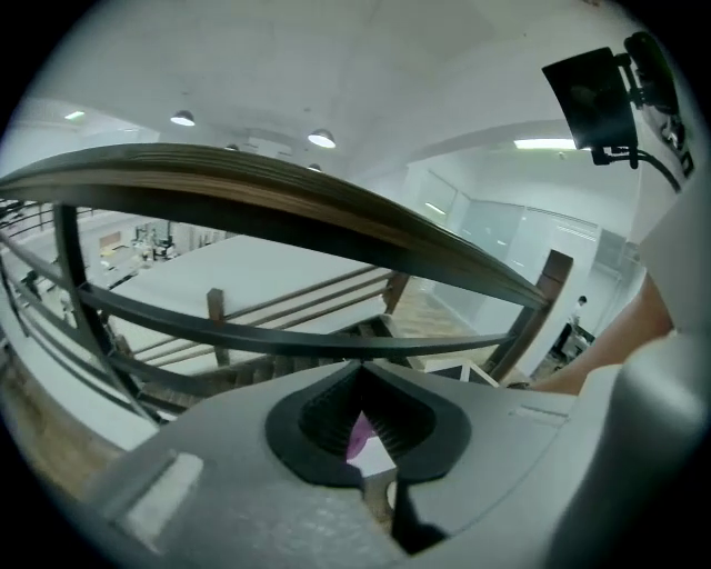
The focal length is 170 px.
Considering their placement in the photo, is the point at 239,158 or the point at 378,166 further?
the point at 378,166

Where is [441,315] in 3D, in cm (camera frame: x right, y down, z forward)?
(141.7, 58.2, 262.3)

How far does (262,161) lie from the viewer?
116 millimetres

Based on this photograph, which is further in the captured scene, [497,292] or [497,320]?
[497,320]

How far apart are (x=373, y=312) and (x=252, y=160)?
196.9 centimetres

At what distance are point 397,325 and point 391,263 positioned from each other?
70.65 inches

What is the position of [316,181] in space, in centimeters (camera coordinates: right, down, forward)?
(-3.7, -8.9, 13.6)

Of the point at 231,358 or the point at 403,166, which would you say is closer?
the point at 231,358

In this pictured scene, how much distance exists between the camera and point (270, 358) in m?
1.75

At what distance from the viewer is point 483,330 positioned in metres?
2.38

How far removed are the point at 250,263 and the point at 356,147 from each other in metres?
4.95

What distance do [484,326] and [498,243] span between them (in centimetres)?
143.1

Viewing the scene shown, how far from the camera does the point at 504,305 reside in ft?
7.01

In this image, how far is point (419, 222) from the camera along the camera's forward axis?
18.3cm

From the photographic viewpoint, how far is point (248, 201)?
126mm

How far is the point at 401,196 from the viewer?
8.274 ft

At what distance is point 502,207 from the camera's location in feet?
7.43

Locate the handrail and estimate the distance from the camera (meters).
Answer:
(278, 201), 0.133 meters
